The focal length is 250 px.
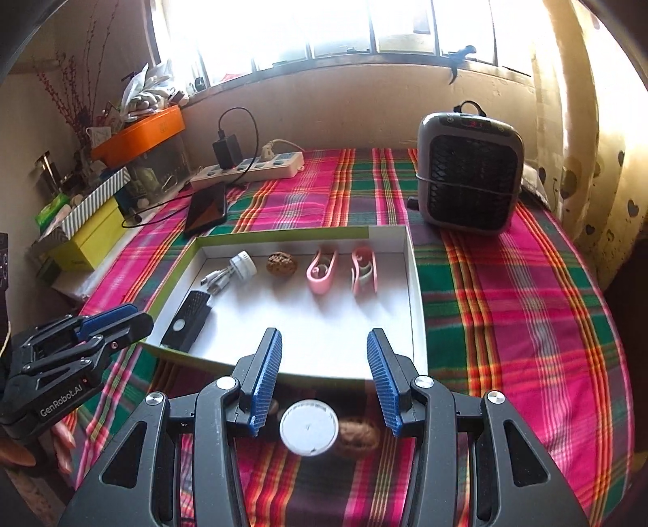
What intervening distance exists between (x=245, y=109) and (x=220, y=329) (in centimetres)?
53.8

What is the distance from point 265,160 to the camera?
44.9 centimetres

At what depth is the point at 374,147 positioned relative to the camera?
516mm

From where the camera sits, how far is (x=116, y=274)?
0.322 m

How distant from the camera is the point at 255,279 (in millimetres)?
255

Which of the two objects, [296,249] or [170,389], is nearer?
[170,389]

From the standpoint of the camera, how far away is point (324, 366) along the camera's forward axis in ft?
0.588

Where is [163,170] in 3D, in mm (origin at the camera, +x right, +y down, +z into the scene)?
(-410, -263, 513)

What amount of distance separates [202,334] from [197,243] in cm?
11.8

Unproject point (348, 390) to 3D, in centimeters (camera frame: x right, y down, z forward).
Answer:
(1.8, 7.8, 15.2)

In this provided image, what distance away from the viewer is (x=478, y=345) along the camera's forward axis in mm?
166

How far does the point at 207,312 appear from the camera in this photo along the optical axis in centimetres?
22.2

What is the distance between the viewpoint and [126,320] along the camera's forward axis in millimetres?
129

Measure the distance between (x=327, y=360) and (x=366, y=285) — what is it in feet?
0.261

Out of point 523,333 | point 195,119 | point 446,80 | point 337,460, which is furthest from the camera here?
point 195,119

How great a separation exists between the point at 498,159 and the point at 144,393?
1.343ft

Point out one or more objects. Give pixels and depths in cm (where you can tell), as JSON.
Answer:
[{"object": "round white cap", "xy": [309, 429], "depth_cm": 12.2}, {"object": "white cardboard box", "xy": [416, 308]}]

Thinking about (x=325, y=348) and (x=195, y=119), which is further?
(x=195, y=119)
